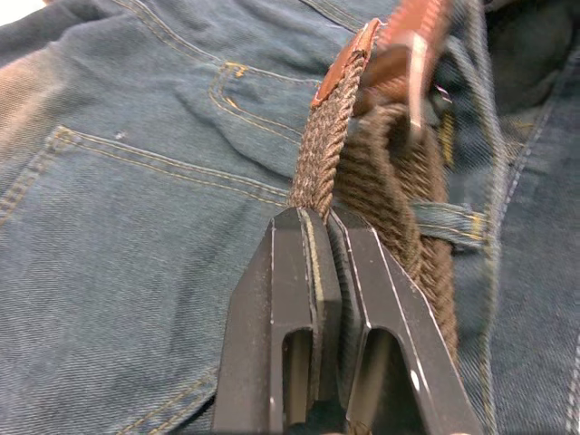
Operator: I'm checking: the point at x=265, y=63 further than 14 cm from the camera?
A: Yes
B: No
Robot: A
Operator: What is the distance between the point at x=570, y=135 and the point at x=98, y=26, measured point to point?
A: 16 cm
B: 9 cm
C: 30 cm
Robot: C
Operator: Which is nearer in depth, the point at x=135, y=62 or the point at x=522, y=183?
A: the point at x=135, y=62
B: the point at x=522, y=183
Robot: B
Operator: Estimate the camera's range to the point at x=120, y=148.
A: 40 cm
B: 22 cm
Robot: B
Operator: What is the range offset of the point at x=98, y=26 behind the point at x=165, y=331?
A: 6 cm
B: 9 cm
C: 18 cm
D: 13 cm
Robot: B
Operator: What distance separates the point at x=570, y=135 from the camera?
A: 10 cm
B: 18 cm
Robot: B
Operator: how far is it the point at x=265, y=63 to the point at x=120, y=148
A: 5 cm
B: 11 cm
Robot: B
